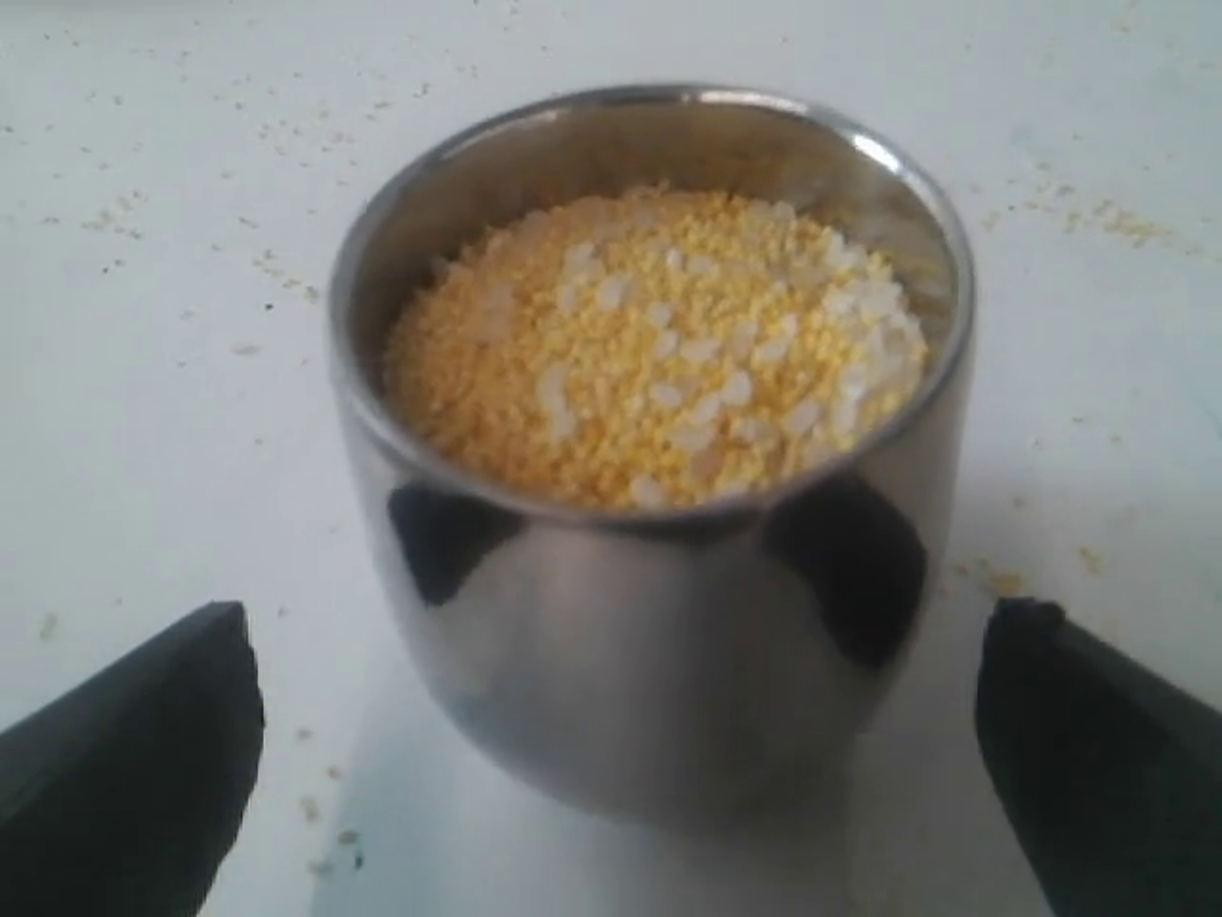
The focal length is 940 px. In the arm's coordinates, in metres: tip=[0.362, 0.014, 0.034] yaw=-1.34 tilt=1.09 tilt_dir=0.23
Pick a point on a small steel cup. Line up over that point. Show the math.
Small steel cup: pixel (663, 667)
Where the gripper would land: (621, 667)
Offset right in the image ≈ 0.003 m
Offset up in the image ≈ -0.013 m
Image right, in the arm's axes = (cos(yaw), sin(yaw)) = (cos(-1.34), sin(-1.34)) = (0.229, -0.973)
Image up, in the arm's axes = (-sin(yaw), cos(yaw)) = (0.973, 0.229)
Move = offset right × image right + offset up × image up = 0.003 × (0.229, -0.973) + (-0.013) × (0.973, 0.229) = (-0.012, -0.006) m
Goal = tip + move = (0.362, 0.014) + (-0.012, -0.006) = (0.350, 0.008) m
Distance to move = √((-0.012)² + (-0.006)²) = 0.013 m
Lined up before the move (within 0.02 m)? 0.013 < 0.02, so yes
